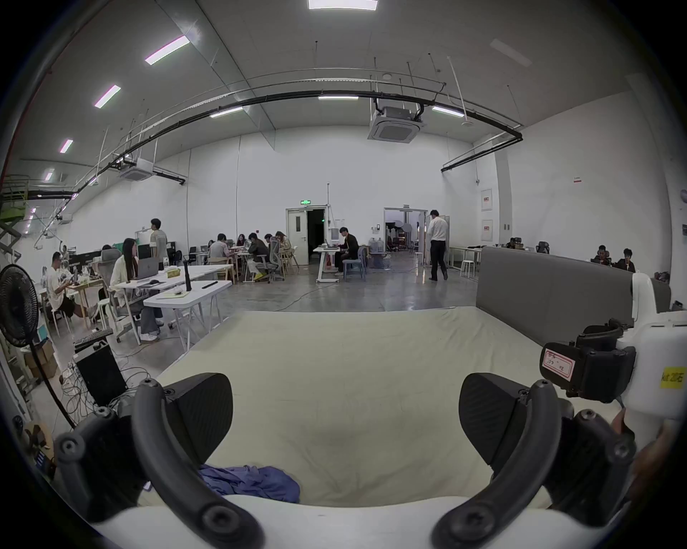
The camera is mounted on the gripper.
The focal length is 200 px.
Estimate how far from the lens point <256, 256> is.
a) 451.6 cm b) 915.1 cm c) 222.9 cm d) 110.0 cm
a
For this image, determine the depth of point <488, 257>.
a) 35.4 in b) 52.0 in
b
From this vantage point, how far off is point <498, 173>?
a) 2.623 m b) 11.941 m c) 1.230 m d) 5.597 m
d
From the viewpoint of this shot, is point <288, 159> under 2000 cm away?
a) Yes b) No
a
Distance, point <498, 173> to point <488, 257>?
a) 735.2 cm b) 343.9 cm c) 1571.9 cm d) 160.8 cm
a
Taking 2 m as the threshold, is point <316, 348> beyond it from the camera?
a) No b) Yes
a
